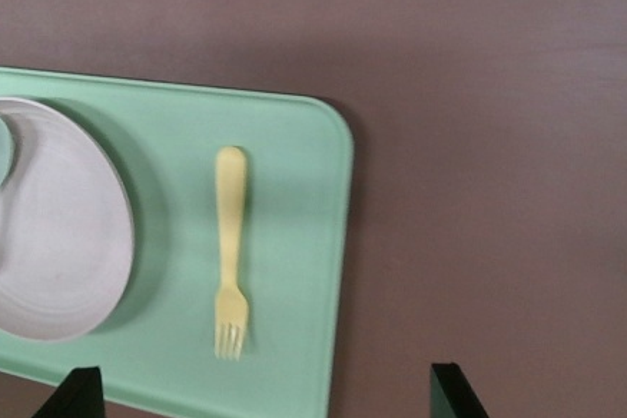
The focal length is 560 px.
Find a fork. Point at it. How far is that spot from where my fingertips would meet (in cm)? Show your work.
Where the fingertips would meet: pixel (267, 372), depth ≈ 16.4 cm
Fork: pixel (231, 248), depth ≈ 40.3 cm
Ahead = object depth − fingertip depth = 40.3 − 16.4 = 23.9 cm
Right of the fingertips ≈ -4.2 cm
Down from the fingertips ≈ -0.4 cm
Straight-line distance = √(ahead² + right² + down²) = √(23.9² + (-4.2)² + (-0.4)²) = 24.3 cm
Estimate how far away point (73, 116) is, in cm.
42.5
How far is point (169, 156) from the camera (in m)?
0.41
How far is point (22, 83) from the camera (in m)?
0.43
